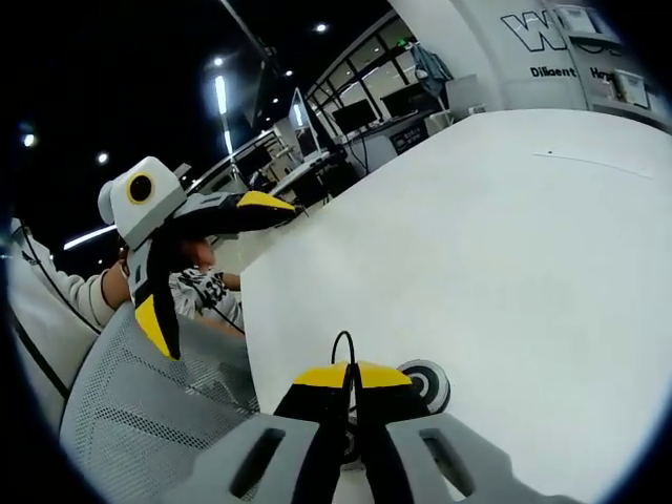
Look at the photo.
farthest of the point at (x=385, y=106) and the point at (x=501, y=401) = The point at (x=385, y=106)
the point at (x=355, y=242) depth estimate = 34.7cm
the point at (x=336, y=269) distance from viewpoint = 31.2cm
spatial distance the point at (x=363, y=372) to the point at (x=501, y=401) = 9.5cm
